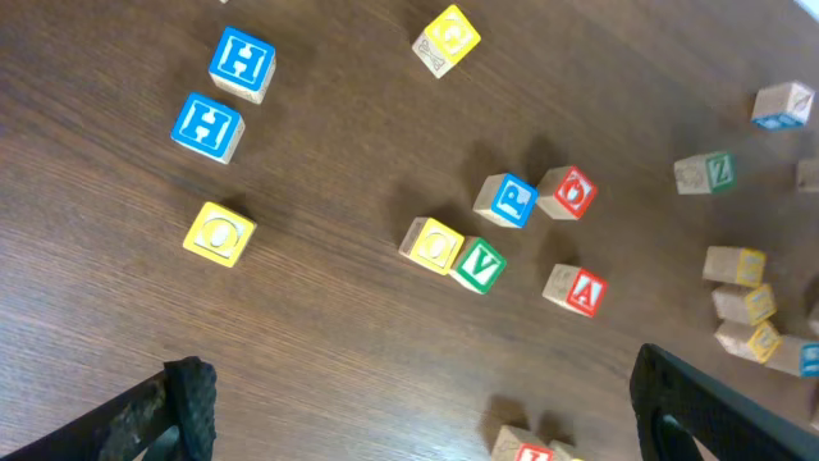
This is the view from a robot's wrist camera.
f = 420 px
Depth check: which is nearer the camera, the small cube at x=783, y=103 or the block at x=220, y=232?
block
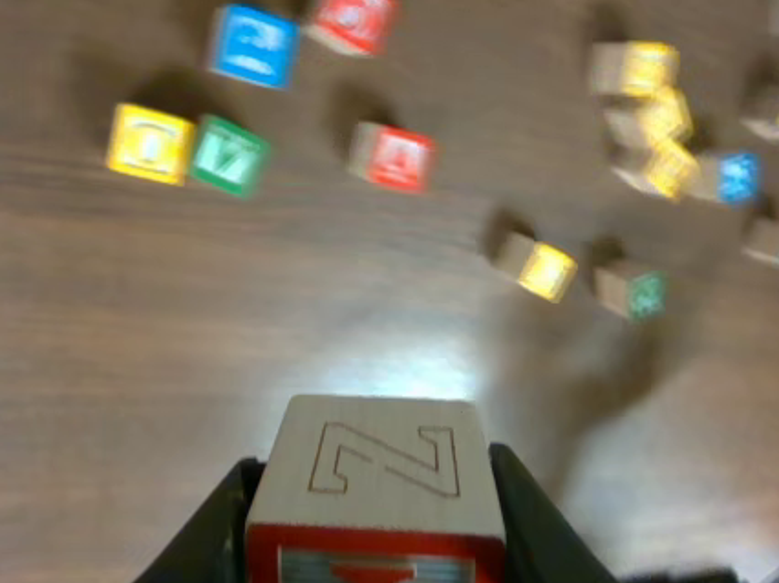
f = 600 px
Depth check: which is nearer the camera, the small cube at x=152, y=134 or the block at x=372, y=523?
block
